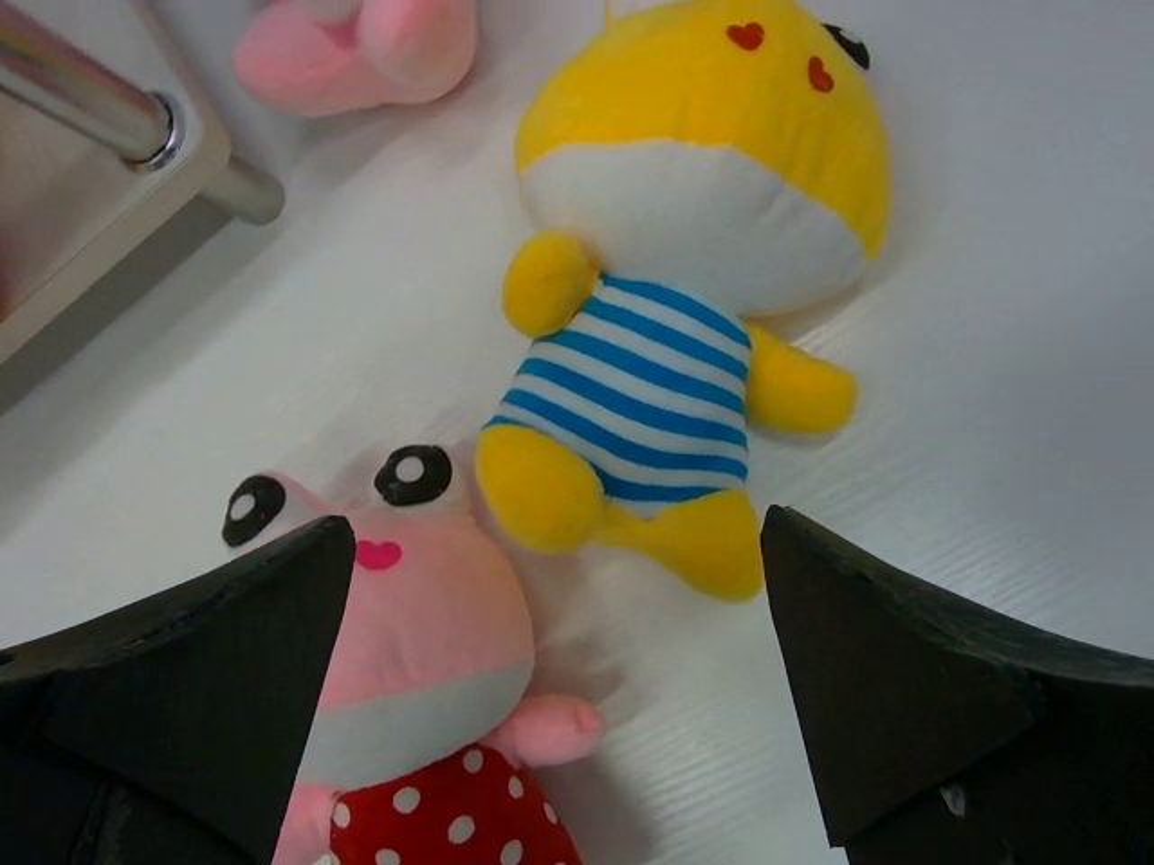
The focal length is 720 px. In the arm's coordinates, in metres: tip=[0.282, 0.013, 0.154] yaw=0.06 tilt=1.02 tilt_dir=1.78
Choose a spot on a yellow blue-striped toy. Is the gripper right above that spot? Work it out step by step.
Yellow blue-striped toy: pixel (686, 236)
Going straight down, the gripper lands at: (619, 528)
Gap right in the picture ≈ 0.024 m
Gap up in the picture ≈ 0.083 m
Picture right, in the arm's axes = (cos(yaw), sin(yaw)) = (cos(0.06), sin(0.06)) = (0.998, 0.060)
Picture up, in the arm's axes = (-sin(yaw), cos(yaw)) = (-0.060, 0.998)
Move = gap right * picture right + gap up * picture up = 0.024 * (0.998, 0.060) + 0.083 * (-0.060, 0.998) = (0.019, 0.084) m
Target = tip + move = (0.282, 0.013) + (0.019, 0.084) = (0.301, 0.097) m
Length of the move = sqrt(0.019^2 + 0.084^2) = 0.086 m
Lined up (within 0.02 m)? 0.086 >= 0.02, so no
